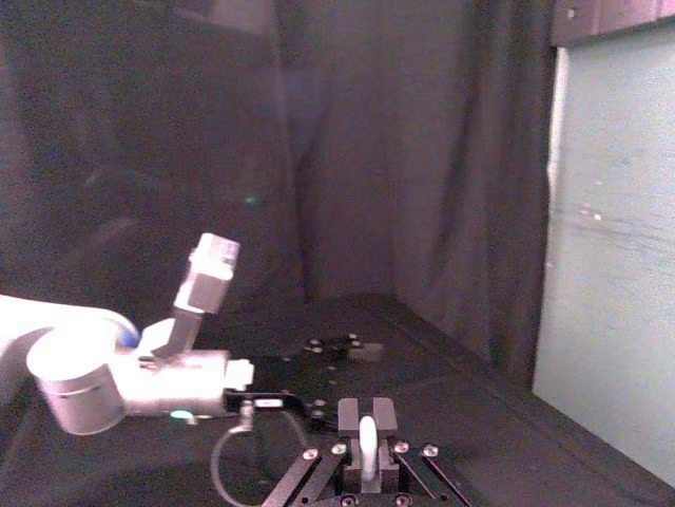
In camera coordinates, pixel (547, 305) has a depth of 0.870 m.
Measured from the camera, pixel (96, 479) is 0.430 m away.
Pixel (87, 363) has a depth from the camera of 0.334 m.
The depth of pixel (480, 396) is 0.537 m.
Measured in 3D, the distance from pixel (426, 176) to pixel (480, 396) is 0.451 m.
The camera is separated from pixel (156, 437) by 0.485 m.
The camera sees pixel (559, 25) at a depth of 0.720 m.
